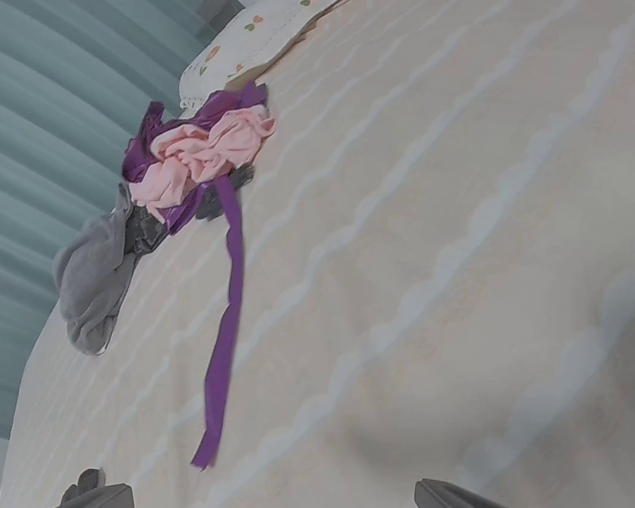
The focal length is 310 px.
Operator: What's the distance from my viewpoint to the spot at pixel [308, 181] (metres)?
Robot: It's about 0.277 m away.
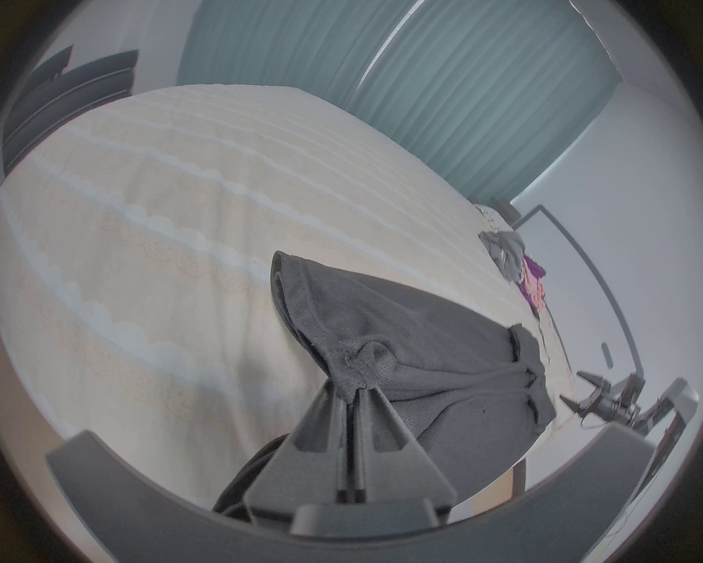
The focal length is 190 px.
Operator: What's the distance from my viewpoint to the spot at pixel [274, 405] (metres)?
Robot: It's about 0.089 m away.
